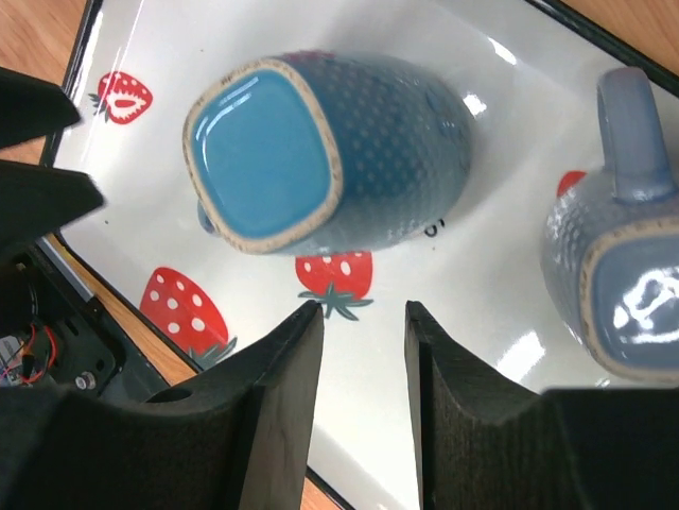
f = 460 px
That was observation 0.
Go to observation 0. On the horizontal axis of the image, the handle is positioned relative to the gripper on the right.
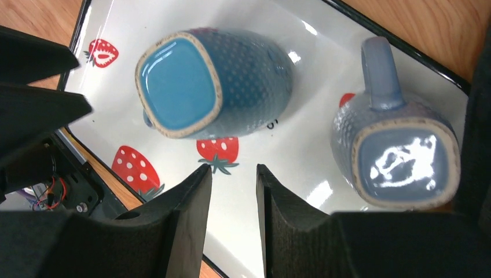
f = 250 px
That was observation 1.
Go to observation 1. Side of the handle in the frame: right.
